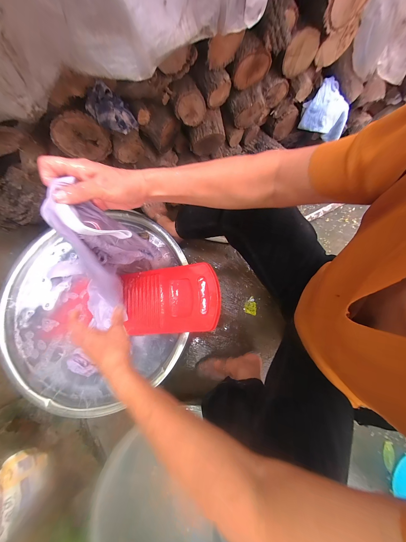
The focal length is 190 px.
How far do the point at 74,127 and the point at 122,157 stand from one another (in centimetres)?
13.0

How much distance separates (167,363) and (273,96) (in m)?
0.867

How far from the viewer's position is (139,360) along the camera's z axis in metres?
0.592

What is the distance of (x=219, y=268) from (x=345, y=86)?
720mm

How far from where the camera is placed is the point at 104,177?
252mm

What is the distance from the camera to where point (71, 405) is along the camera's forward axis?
555 mm

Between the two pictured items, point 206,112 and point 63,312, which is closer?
point 206,112

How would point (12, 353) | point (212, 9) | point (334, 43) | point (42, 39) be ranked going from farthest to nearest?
point (12, 353), point (334, 43), point (212, 9), point (42, 39)

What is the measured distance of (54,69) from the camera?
30.3 centimetres

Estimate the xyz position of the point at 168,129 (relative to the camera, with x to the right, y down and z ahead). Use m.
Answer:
(-0.101, -0.418, 0.567)

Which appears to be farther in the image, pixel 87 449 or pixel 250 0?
pixel 87 449

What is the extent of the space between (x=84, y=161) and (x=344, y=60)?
0.793 m

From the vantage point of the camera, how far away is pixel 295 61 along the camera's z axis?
51.3 cm

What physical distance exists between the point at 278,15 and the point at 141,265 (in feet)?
2.310

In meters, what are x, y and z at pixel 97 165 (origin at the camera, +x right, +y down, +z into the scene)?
(-0.143, -0.143, 0.259)

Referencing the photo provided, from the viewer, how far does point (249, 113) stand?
0.590 meters

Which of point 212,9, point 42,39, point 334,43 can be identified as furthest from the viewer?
point 334,43

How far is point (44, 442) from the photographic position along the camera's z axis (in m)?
0.628

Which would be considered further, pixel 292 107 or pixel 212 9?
pixel 292 107

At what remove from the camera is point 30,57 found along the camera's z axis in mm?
276

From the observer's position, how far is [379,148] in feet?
0.611

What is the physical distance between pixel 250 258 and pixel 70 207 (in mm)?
414

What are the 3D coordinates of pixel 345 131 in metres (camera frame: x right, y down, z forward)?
(0.578, -0.563, 0.774)
